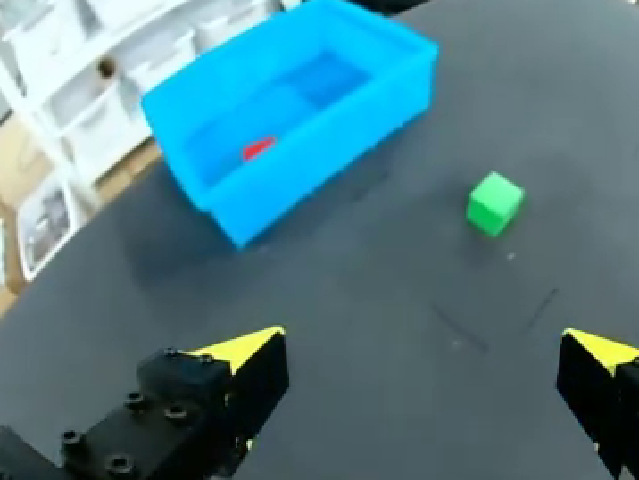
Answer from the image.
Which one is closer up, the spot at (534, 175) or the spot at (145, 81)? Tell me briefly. The nearer one is the spot at (534, 175).
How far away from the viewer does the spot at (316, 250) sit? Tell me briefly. Its depth is about 28.4 cm.
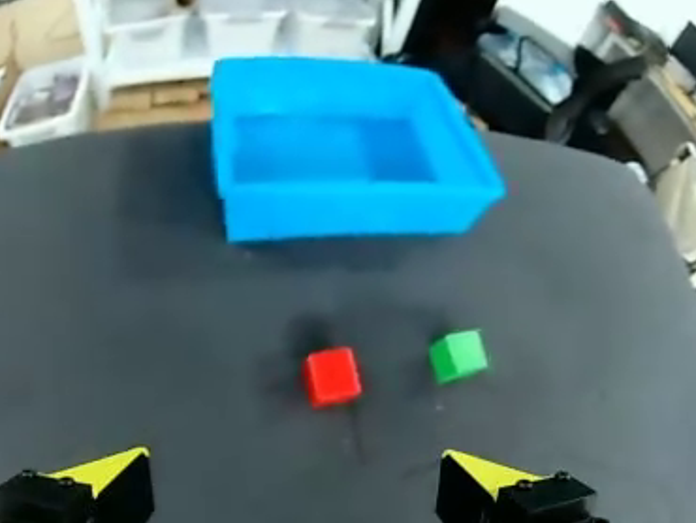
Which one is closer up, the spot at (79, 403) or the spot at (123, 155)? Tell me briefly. The nearer one is the spot at (79, 403).
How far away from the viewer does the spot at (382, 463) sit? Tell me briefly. Its depth is about 25.2 cm.
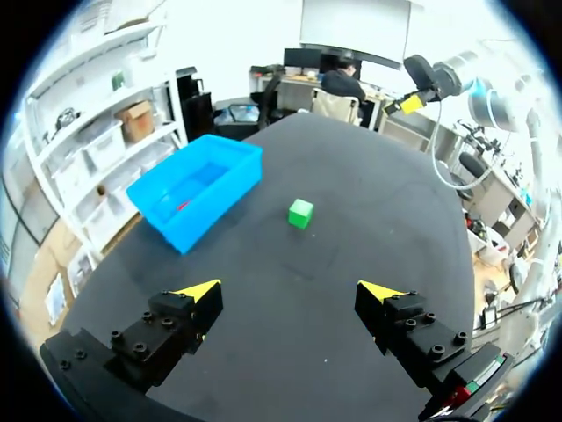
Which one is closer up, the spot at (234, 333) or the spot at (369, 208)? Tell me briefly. The nearer one is the spot at (234, 333).
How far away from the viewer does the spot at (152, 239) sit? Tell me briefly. Its depth is about 26.0 cm.
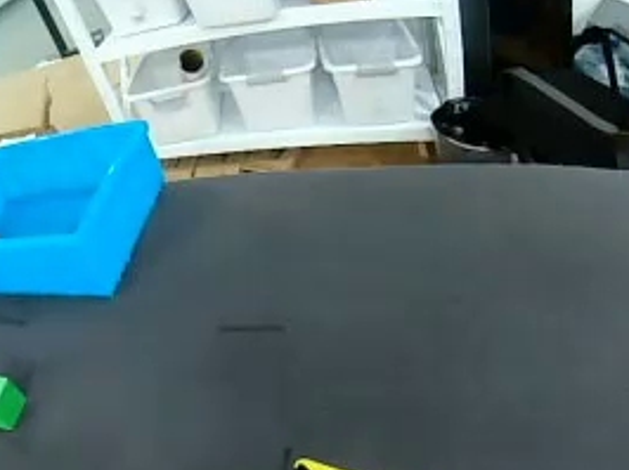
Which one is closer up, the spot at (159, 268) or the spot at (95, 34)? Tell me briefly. The nearer one is the spot at (159, 268).
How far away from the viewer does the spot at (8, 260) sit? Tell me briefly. Its depth is about 35.7 cm.
